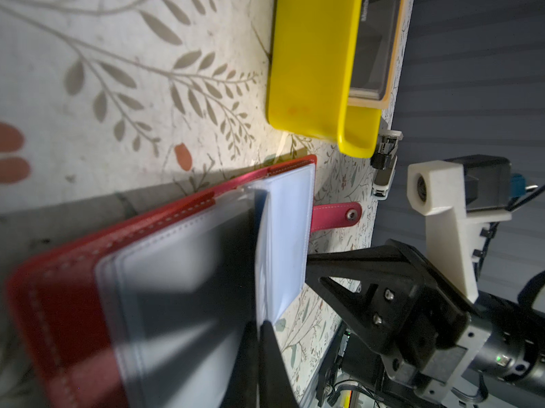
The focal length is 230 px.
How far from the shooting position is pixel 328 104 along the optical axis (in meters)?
0.09

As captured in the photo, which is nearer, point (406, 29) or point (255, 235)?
point (255, 235)

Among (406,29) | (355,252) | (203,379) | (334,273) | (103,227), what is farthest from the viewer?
(406,29)

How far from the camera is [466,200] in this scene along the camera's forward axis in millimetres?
144

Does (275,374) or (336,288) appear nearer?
(275,374)

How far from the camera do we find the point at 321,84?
94 millimetres

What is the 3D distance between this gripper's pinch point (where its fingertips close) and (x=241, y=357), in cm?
2.3

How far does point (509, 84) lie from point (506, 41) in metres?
0.08

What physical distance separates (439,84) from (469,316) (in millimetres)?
597

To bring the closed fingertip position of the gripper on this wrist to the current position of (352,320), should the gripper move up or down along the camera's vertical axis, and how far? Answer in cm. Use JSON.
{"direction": "down", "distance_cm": 2.8}

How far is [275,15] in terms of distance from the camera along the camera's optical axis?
0.11 meters

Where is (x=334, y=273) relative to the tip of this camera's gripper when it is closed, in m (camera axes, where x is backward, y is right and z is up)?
(-0.071, 0.050, 0.004)

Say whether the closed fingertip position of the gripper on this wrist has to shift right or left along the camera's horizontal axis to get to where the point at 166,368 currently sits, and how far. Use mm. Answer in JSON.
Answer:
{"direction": "left", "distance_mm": 27}

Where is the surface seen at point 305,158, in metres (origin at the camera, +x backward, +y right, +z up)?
(-0.159, 0.022, 0.029)

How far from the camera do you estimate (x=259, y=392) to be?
6.6 centimetres

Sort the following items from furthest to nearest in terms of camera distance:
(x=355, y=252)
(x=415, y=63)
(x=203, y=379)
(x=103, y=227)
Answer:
(x=415, y=63) → (x=355, y=252) → (x=203, y=379) → (x=103, y=227)

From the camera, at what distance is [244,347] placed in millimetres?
77

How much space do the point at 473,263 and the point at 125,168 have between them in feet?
0.69

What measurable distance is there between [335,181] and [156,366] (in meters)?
0.22

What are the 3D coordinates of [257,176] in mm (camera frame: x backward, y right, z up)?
(-111, -8, 12)

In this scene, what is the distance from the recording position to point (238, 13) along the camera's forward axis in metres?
0.09

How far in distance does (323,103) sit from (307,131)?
0.01m

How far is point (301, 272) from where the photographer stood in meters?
0.16

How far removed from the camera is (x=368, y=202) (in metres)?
0.47

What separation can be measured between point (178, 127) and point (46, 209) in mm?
41

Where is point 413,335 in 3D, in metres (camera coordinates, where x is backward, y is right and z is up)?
(-0.155, 0.090, -0.079)

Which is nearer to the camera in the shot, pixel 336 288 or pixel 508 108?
pixel 336 288
